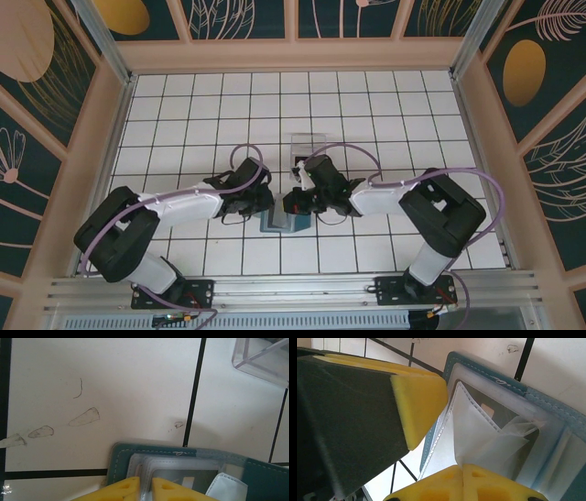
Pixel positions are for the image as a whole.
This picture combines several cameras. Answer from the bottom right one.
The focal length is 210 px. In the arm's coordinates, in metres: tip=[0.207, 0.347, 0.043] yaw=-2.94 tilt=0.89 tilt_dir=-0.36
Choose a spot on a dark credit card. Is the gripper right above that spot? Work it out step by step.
Dark credit card: pixel (497, 414)
Spot straight below the gripper: (486, 466)
Offset right in the picture ~ 0.000 m
Offset up in the picture ~ 0.025 m
Picture right, in the arm's axes = (cos(yaw), sin(yaw)) = (cos(-2.94), sin(-2.94)) = (-0.980, -0.200)
Picture up, in the arm's axes = (-sin(yaw), cos(yaw)) = (0.200, -0.980)
Move = offset right * picture right + offset up * picture up = 0.000 * (-0.980, -0.200) + 0.025 * (0.200, -0.980) = (0.005, -0.025) m
Target = tip + move = (0.207, 0.347) + (0.005, -0.025) = (0.212, 0.322) m
Distance to move = sqrt(0.005**2 + (-0.025)**2) = 0.025 m
Lined up (within 0.02 m)? 0.025 >= 0.02, so no
